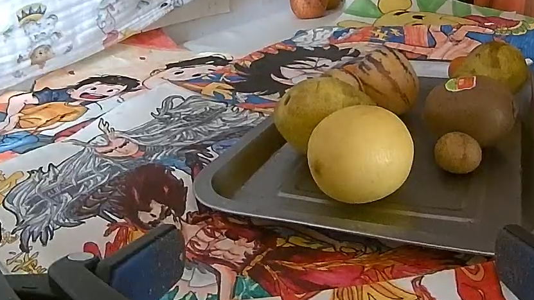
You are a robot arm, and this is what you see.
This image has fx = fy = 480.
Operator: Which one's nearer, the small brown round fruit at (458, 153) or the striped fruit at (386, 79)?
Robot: small brown round fruit
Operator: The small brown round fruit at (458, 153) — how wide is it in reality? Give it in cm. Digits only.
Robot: 3.0
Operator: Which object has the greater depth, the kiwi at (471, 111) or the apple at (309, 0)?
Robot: apple
